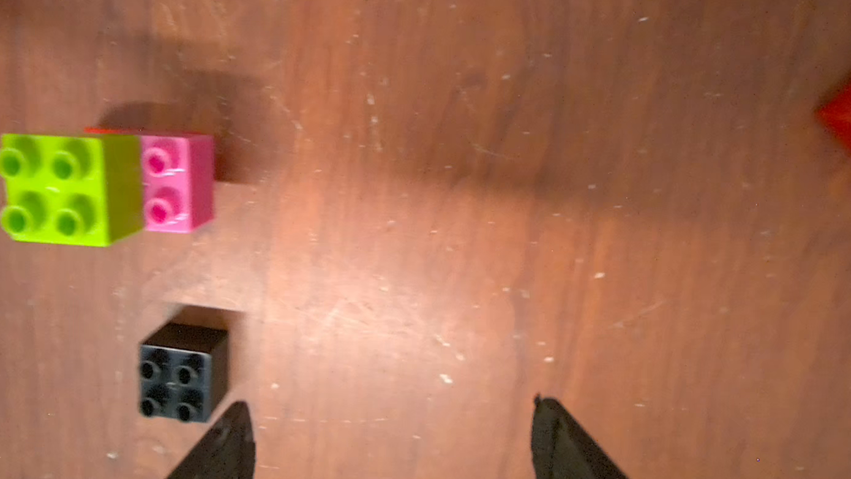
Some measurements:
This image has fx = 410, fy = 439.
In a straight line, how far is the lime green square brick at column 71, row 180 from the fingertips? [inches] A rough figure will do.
About 5 inches.
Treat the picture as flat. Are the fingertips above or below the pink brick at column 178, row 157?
Below.
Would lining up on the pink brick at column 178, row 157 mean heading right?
No.
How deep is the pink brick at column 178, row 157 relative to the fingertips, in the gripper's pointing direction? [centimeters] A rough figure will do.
About 7 centimeters.
